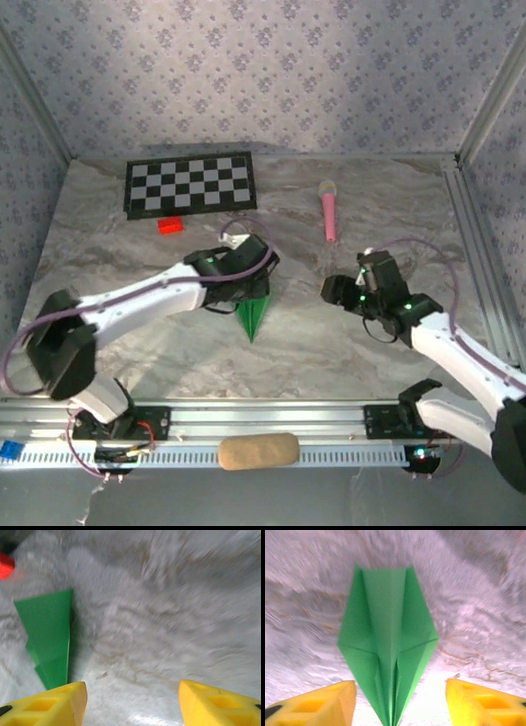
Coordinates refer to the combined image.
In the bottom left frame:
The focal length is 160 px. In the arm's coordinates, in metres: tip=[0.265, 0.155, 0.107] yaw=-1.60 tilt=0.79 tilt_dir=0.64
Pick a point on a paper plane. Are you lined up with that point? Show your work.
Paper plane: pixel (49, 636)
Spot straight below the gripper: (178, 671)
Gap right in the picture ≈ -0.178 m
Gap up in the picture ≈ 0.046 m
Picture right, in the arm's axes = (cos(yaw), sin(yaw)) = (cos(-1.60), sin(-1.60)) = (-0.029, -1.000)
Picture up, in the arm's axes = (-sin(yaw), cos(yaw)) = (1.000, -0.029)
Move = gap right × picture right + gap up × picture up = -0.178 × (-0.029, -1.000) + 0.046 × (1.000, -0.029) = (0.051, 0.177) m
New position = tip + move = (0.265, 0.155) + (0.051, 0.177) = (0.316, 0.332) m
Distance to move = √(0.051² + 0.177²) = 0.184 m
Lined up (within 0.02 m)? 0.184 ≥ 0.02, so no
